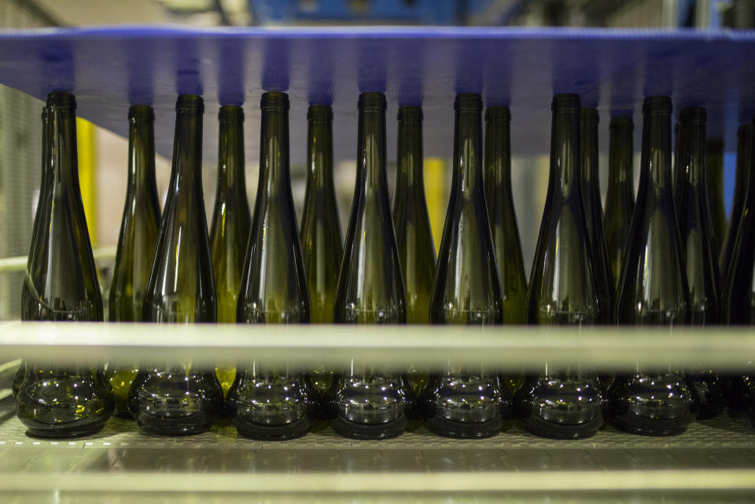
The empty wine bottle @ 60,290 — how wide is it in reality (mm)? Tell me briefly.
Probably around 69 mm.

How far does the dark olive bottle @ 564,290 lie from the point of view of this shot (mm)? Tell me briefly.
896 mm or so.

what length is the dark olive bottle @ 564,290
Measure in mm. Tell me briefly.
Estimated 316 mm.

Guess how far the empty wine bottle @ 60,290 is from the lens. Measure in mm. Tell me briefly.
The depth is 884 mm.

